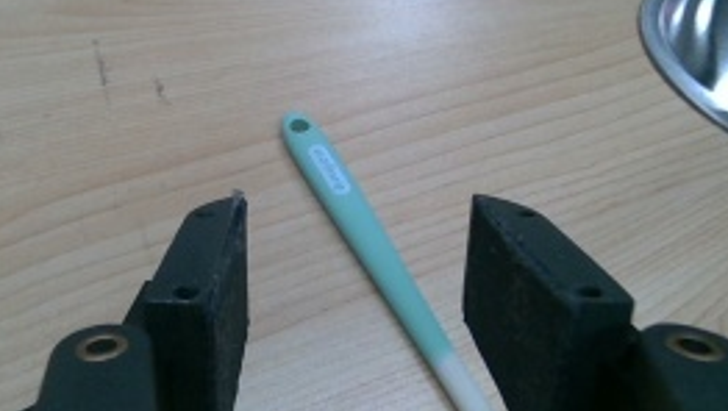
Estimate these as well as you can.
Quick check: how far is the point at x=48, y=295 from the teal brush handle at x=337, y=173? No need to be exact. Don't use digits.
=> Ten centimetres.
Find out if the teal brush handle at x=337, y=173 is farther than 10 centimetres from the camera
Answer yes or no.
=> Yes.
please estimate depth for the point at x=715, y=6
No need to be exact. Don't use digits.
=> Thirty-one centimetres.
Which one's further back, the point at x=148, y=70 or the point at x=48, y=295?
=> The point at x=148, y=70.
